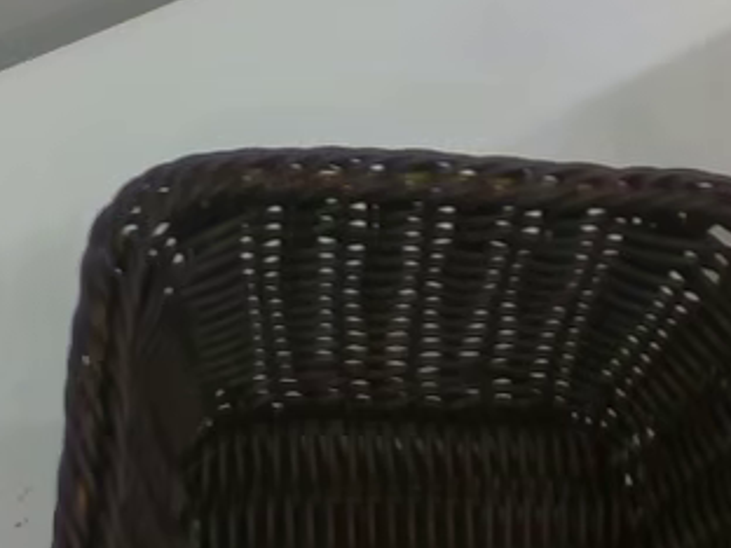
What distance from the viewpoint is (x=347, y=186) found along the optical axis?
15.99 inches

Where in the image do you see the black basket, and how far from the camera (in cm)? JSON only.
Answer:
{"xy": [439, 535], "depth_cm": 44.4}

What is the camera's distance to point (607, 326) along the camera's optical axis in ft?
1.468

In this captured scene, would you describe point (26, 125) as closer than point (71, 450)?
No

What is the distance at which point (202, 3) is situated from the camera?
1.964 feet

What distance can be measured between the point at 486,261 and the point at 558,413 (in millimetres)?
72

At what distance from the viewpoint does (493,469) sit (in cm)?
46.1

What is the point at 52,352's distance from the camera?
48.9cm

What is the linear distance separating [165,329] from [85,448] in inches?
2.48

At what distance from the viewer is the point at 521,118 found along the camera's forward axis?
22.34 inches

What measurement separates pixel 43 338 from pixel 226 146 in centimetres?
11.0

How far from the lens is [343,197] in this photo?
408 mm

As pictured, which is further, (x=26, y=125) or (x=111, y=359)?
(x=26, y=125)

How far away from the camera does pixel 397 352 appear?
0.455 metres

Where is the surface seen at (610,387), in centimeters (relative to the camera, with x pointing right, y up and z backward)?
(7.8, -3.6, -46.3)

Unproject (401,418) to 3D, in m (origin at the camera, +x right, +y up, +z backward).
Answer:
(0.012, -0.047, -0.467)

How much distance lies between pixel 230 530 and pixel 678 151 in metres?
0.237
